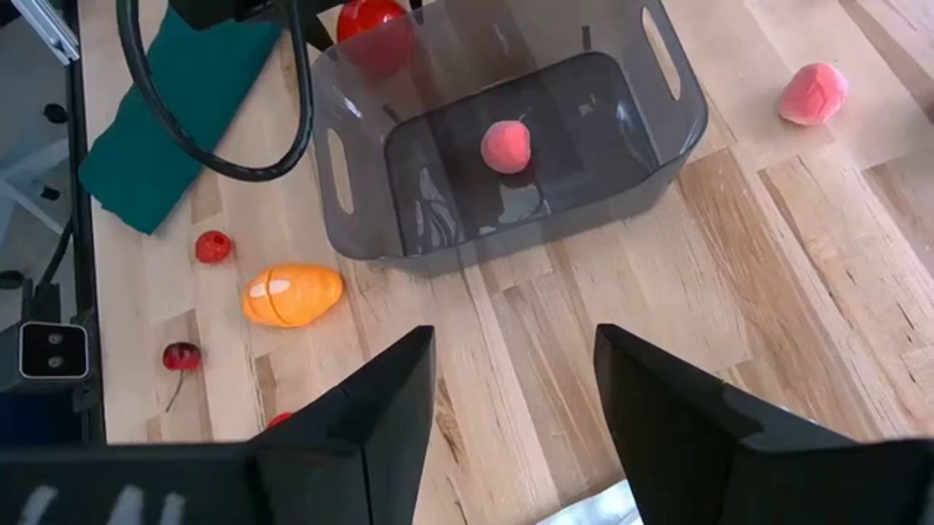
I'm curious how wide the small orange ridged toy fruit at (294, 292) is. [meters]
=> ~0.041 meters
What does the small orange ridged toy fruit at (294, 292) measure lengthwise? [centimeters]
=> ~6.3 centimeters
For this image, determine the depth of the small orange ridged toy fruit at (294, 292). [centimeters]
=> ~30.8 centimeters
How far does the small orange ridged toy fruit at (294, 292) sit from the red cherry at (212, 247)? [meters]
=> ~0.094 meters
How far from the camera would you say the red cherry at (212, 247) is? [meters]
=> ~0.351 meters
